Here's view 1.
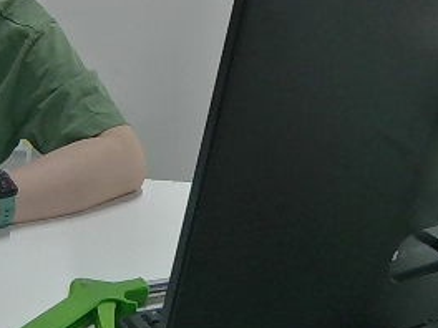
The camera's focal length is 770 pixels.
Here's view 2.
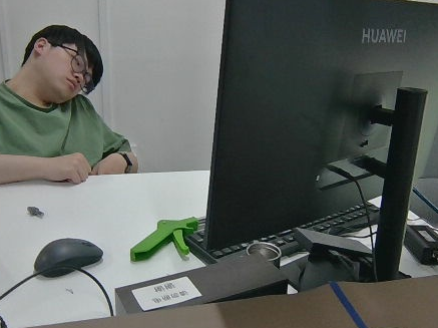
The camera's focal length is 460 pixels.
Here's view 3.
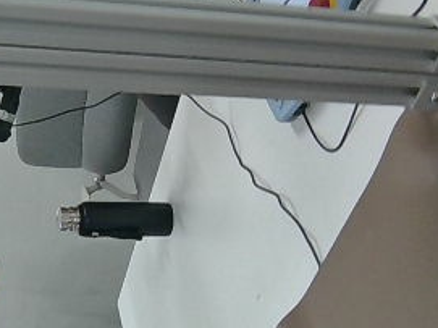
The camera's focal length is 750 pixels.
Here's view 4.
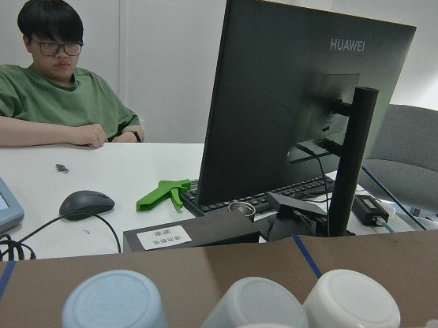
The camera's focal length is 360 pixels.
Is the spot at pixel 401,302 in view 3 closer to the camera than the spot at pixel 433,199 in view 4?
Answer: Yes.
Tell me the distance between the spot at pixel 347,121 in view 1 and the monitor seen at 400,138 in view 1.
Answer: Approx. 53 mm.
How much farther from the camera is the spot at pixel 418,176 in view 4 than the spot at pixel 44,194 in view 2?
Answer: 478 mm.
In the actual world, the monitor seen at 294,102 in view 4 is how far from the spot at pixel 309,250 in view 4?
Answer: Approx. 239 mm.
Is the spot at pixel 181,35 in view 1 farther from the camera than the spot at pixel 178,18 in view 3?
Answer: Yes.
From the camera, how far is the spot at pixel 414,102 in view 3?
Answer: Approx. 605 mm.
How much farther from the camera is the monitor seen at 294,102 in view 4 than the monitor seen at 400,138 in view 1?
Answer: 106 mm.
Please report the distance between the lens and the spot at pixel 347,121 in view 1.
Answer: Approx. 459 mm.
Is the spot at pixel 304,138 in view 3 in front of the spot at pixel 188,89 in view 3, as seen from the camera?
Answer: No.
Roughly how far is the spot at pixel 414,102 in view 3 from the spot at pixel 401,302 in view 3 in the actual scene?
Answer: Approx. 171 mm.
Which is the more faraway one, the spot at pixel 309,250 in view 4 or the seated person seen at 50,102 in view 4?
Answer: The seated person seen at 50,102 in view 4.
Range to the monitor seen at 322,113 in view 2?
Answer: Approx. 604 mm.
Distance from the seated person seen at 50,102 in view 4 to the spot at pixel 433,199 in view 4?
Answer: Approx. 1514 mm.
